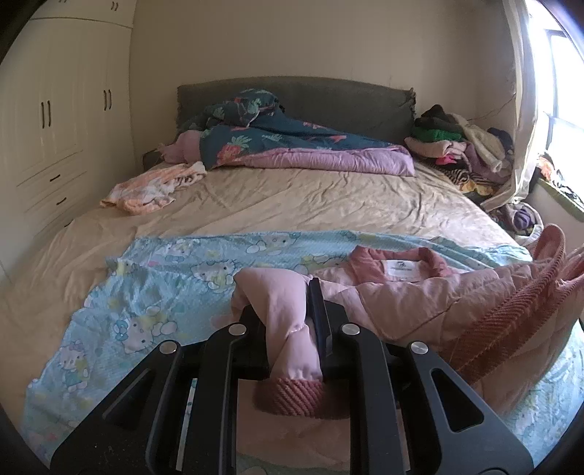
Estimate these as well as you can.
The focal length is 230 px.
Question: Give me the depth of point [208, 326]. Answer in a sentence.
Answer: The camera is separated from point [208, 326] by 0.328 m.

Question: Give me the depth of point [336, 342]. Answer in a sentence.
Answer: The camera is separated from point [336, 342] by 0.075 m.

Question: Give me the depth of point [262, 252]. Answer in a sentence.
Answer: The camera is separated from point [262, 252] by 0.505 m.

